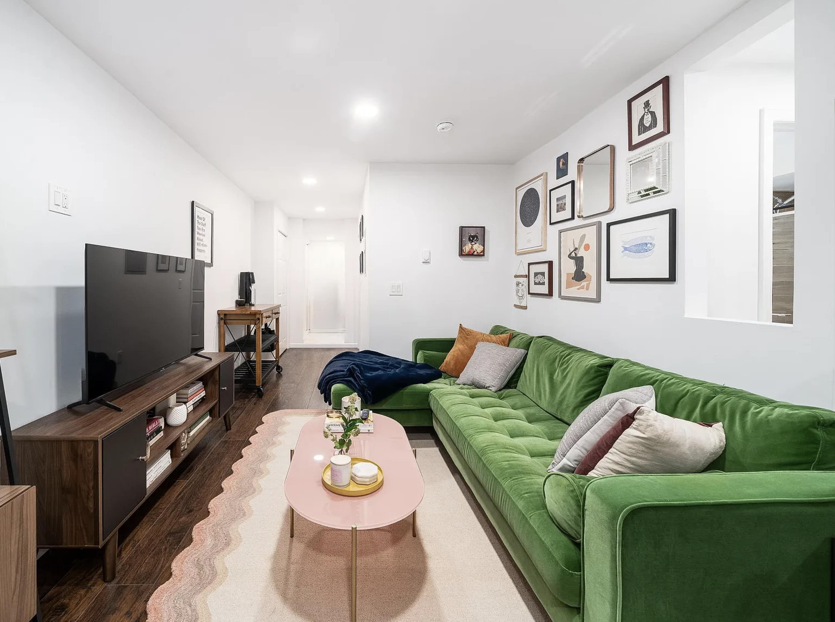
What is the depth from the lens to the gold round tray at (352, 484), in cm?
160.3
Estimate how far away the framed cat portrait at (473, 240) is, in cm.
415.6
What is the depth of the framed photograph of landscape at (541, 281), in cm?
356.4
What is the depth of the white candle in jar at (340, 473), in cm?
161.1
